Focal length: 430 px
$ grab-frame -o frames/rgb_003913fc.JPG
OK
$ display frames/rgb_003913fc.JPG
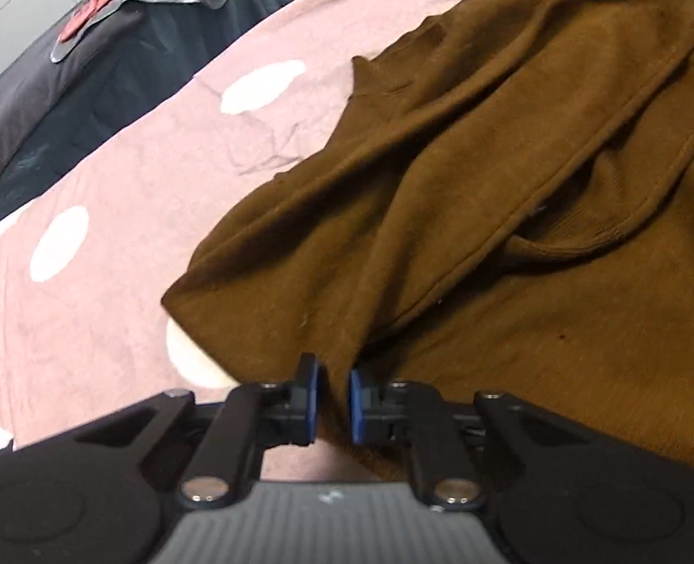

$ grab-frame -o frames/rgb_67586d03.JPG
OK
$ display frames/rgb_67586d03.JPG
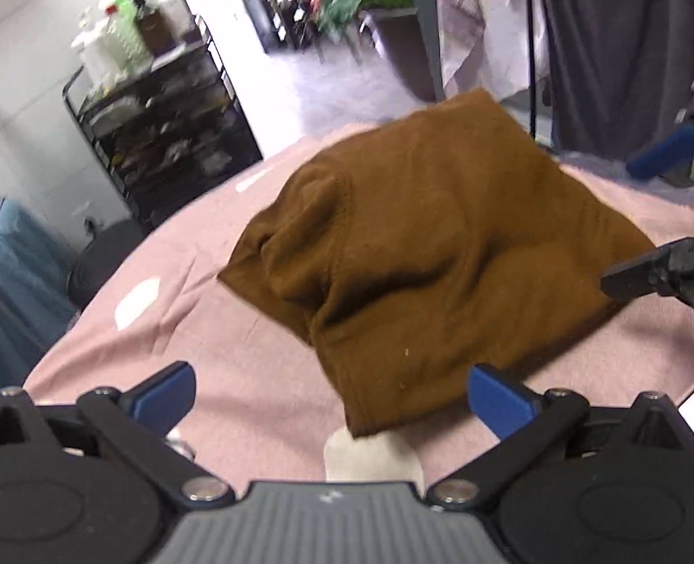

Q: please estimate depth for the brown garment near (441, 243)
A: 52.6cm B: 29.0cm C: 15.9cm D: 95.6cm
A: B
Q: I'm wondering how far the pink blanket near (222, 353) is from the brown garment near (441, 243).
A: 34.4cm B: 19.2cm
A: B
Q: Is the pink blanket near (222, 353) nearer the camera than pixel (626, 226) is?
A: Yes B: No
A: B
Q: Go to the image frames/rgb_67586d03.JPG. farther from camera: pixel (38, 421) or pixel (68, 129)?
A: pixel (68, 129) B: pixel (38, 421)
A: A
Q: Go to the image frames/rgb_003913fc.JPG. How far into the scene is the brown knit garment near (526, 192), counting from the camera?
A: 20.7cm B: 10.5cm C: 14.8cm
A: C
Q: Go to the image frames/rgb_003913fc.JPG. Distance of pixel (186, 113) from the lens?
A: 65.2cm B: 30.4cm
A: B
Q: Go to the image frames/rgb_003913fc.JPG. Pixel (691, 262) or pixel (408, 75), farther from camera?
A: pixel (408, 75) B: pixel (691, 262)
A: A
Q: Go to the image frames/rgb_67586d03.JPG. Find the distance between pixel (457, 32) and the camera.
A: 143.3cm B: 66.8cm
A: A
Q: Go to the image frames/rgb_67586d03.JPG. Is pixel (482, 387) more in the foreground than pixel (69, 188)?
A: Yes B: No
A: A
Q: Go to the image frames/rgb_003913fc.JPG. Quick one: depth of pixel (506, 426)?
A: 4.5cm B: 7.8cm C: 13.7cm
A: B
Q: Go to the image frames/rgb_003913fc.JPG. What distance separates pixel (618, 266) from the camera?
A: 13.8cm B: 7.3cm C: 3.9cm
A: A
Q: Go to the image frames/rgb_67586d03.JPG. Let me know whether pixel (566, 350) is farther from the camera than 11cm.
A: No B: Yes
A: B
